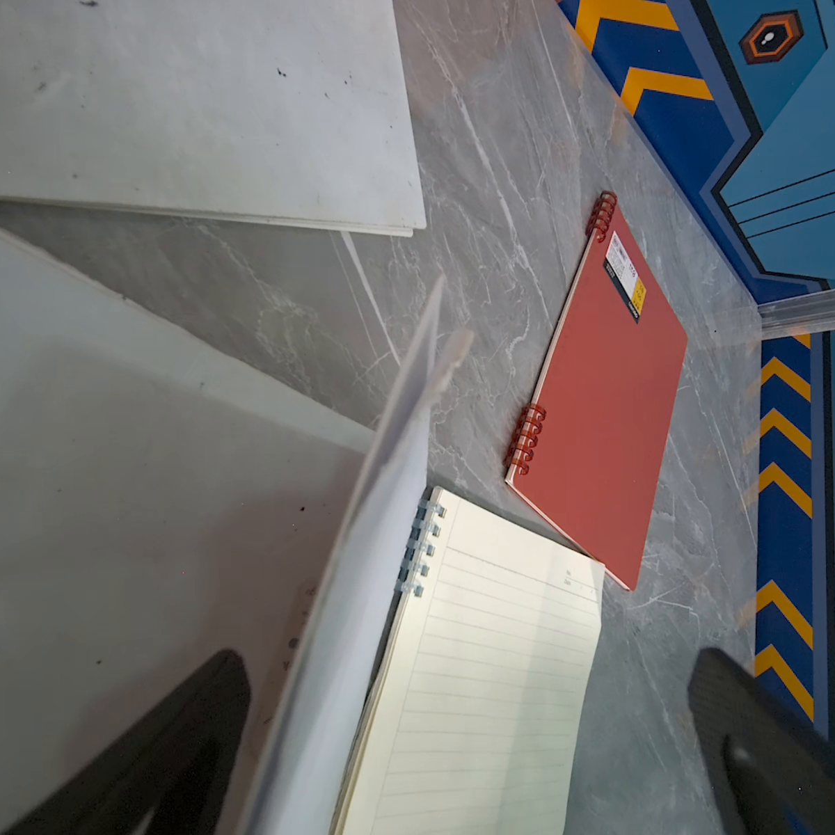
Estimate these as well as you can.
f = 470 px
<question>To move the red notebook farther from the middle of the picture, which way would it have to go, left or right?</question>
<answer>Right</answer>
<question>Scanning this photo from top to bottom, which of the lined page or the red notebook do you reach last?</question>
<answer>The lined page</answer>
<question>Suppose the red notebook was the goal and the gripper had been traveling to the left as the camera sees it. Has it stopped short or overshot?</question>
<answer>Overshot</answer>
